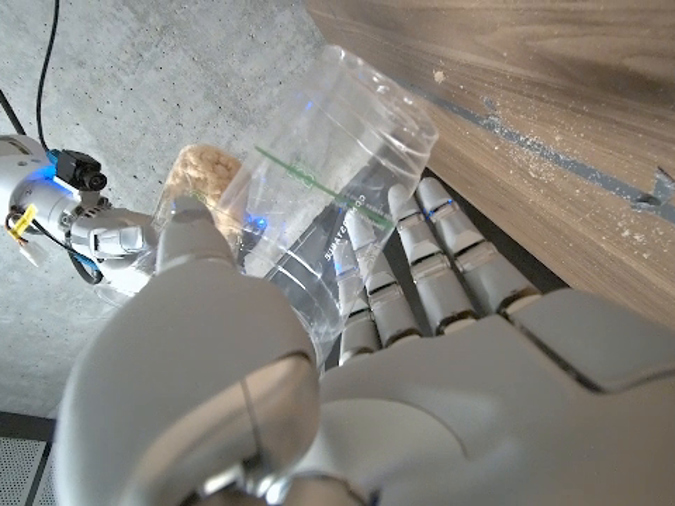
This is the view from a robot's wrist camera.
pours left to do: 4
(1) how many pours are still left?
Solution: 4 pours
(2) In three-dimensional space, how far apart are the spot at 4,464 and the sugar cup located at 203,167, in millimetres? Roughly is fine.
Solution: I'd say 1401 mm.
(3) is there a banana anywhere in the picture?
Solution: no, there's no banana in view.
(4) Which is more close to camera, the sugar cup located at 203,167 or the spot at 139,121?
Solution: The sugar cup located at 203,167 is closer.
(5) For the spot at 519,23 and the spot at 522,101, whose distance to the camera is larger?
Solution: The spot at 522,101, it's more distant.
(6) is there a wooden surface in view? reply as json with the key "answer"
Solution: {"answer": "yes"}
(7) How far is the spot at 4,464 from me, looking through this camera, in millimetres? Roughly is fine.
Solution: I'd say 1030 mm.
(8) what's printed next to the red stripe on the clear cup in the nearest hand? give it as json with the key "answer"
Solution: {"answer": "the stripe is green, not red, and there's white lettering next to it"}
